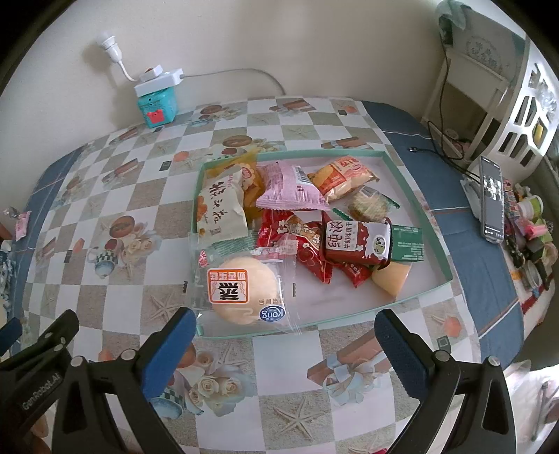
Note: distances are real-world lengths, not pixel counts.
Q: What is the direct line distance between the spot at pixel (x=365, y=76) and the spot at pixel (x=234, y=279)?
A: approx. 60.1 cm
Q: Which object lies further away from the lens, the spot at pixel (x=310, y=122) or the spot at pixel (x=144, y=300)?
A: the spot at pixel (x=310, y=122)
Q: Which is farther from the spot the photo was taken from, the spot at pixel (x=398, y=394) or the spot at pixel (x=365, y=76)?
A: the spot at pixel (x=365, y=76)
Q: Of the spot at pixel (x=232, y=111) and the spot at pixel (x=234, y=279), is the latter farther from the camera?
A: no
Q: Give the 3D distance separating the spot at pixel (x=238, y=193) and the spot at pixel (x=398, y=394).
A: approx. 27.8 cm
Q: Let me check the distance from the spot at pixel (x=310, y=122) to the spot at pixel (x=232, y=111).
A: approx. 18.2 cm
